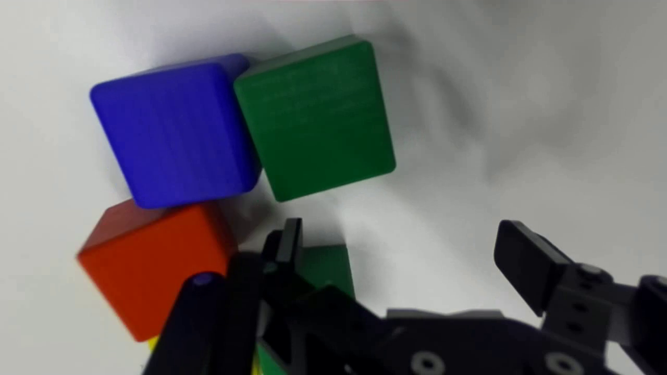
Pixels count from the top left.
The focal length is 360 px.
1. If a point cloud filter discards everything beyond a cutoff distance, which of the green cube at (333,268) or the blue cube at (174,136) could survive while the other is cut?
The blue cube
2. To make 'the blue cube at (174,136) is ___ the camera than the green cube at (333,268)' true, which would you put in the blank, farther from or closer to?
Closer to
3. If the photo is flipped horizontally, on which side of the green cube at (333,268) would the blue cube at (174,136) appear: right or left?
Right
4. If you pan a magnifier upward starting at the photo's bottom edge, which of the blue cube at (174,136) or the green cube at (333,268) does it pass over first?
The green cube
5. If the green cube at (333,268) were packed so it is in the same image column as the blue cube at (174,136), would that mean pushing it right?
No
